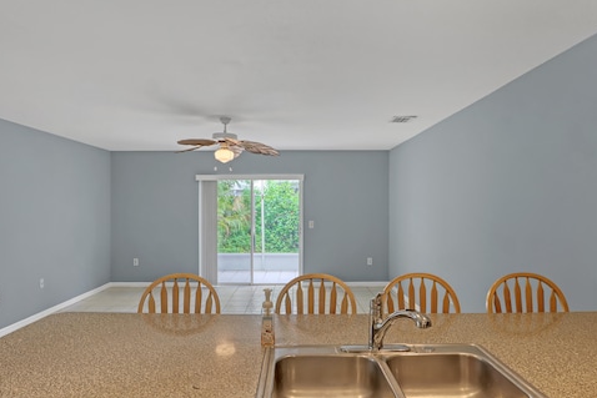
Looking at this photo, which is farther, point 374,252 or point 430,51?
point 374,252

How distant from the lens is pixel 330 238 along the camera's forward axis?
740 centimetres

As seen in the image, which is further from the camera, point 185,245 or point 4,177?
point 185,245

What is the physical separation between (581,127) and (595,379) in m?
1.76

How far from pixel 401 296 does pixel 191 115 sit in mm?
3115

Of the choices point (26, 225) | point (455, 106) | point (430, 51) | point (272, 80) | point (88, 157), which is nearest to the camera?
point (430, 51)

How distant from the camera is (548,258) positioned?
2826 millimetres

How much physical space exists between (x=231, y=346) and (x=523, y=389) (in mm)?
991

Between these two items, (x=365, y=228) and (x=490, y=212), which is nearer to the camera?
(x=490, y=212)

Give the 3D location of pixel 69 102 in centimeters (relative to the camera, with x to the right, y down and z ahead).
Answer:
(-217, -91, 384)

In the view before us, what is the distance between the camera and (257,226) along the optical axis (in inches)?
297

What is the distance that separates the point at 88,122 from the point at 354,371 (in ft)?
14.7

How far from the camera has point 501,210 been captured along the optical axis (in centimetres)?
347

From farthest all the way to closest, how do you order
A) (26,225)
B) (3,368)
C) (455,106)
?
(26,225), (455,106), (3,368)

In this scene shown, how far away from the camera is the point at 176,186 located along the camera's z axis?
24.2 feet

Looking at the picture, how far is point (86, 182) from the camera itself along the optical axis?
6.60 meters

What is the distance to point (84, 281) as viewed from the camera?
6530 millimetres

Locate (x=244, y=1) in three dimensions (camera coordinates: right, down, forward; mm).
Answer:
(-260, -943, 1939)

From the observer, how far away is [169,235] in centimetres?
738

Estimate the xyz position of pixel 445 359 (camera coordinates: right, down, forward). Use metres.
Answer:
(0.54, 0.60, 1.55)

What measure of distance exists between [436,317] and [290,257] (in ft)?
18.6

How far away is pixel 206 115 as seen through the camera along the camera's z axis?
14.3 ft

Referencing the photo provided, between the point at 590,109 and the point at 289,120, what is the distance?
295cm
